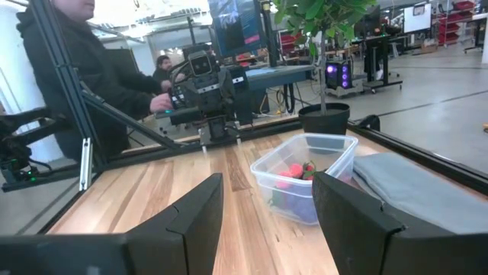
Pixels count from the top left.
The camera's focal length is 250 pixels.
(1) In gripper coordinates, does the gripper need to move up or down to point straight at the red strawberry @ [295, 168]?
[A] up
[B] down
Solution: B
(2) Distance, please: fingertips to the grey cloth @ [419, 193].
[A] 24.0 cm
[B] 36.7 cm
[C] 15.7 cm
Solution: B
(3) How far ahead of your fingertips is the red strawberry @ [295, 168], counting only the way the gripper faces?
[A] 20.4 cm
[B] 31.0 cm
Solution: B
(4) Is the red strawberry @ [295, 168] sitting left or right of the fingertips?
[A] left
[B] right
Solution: B
